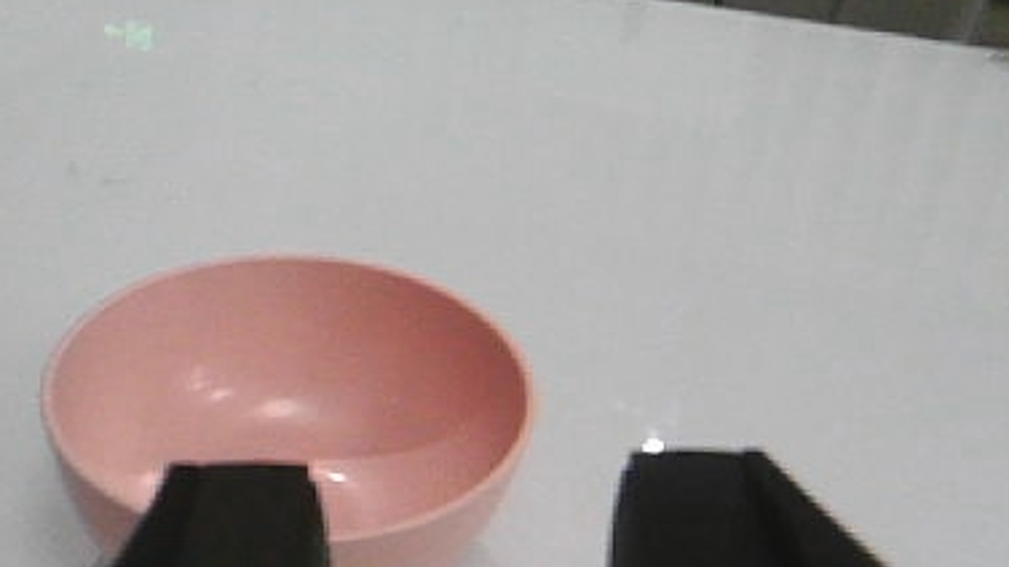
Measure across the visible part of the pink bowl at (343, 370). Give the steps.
True span ≈ 12.9 cm
Edges: (54, 354), (507, 483)
Span in the image = √((507 − 54)² + (483 − 354)²) = 471 px
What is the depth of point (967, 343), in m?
0.535
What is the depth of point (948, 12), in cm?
118.8
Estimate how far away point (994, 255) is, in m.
0.605
